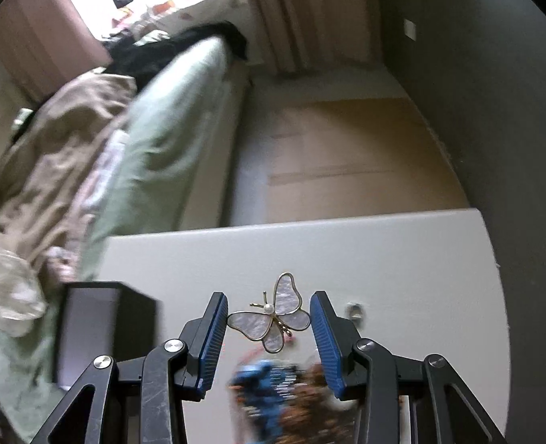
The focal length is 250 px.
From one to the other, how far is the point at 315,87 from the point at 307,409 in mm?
1353

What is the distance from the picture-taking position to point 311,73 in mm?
1266

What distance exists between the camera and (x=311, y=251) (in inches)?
8.17

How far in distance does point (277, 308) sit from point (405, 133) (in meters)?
0.993

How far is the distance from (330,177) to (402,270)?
0.677 meters

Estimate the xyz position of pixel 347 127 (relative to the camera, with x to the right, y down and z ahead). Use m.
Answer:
(0.308, -0.392, 0.938)

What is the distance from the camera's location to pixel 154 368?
61mm

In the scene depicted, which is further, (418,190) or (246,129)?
(246,129)

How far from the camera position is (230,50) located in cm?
91.4

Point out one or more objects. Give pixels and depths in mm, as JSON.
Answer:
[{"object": "butterfly brooch", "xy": [274, 317], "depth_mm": 115}, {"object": "black open box", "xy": [103, 334], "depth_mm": 161}]

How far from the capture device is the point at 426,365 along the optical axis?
62 mm

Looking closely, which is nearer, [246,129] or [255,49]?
[246,129]

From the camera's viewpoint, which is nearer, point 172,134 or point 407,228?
point 407,228

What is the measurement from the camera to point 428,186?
70.2 centimetres

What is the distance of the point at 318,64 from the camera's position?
1.212 metres

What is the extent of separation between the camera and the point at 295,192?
82.2 centimetres

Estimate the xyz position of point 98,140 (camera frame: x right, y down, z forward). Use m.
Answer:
(-0.360, -0.176, 0.399)

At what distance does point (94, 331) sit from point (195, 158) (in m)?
0.487
